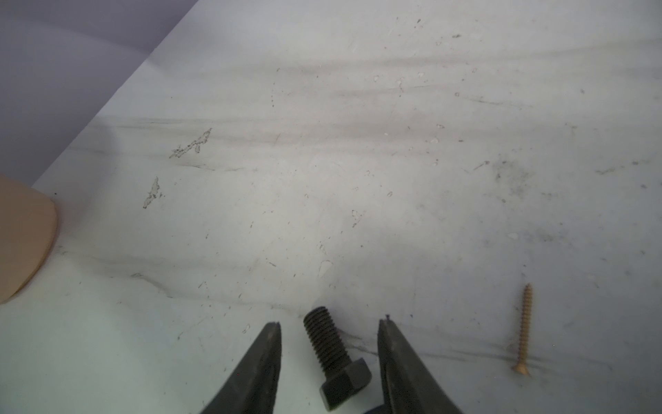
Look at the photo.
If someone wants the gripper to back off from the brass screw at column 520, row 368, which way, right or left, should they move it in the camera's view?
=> left
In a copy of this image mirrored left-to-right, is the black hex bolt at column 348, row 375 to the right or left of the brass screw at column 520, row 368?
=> right
